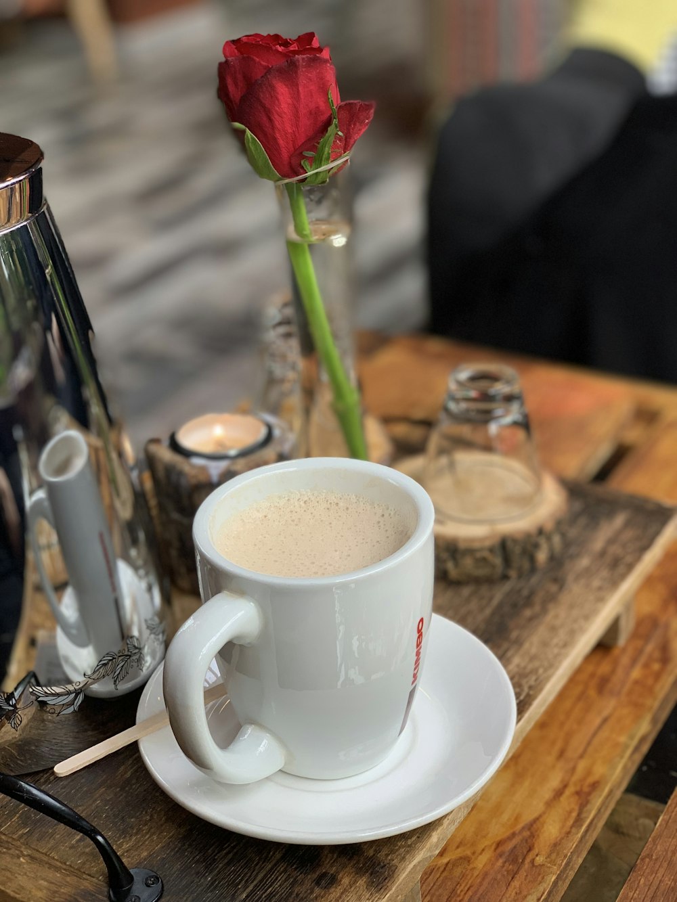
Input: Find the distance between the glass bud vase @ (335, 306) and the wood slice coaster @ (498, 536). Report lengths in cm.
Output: Roughly 13.4 cm in a straight line.
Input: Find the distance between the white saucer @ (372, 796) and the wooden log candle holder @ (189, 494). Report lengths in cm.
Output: Roughly 17.9 cm in a straight line.
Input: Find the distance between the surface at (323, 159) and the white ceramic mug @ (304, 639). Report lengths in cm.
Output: Roughly 18.1 cm in a straight line.
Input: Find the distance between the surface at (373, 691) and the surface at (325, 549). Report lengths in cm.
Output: Roughly 5.5 cm in a straight line.
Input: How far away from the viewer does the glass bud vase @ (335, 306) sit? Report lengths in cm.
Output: Close to 75.2 cm.
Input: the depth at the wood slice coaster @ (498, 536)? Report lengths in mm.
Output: Roughly 732 mm.
